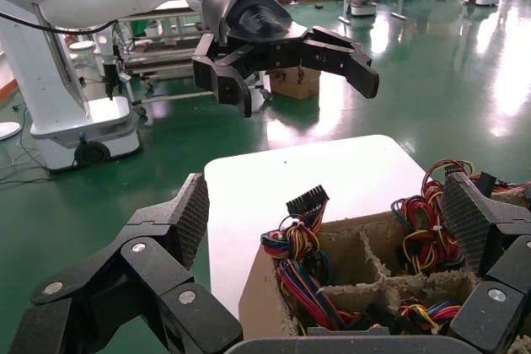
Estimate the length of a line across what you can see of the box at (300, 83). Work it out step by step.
Actual size ≈ 39.4 cm
Edges: (270, 83), (319, 83)
Apparent size = 319 - 270 = 49 px
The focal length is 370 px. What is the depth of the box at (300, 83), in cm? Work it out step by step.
Distance from the camera = focal length * actual size / apparent size = 370 * 39.4 / 49 = 297.5 cm
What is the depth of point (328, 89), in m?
2.93
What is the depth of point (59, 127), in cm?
190.4
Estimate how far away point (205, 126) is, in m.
2.48
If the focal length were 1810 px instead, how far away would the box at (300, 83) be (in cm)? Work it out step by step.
Distance from the camera = focal length * actual size / apparent size = 1810 * 39.4 / 49 = 1455.4 cm
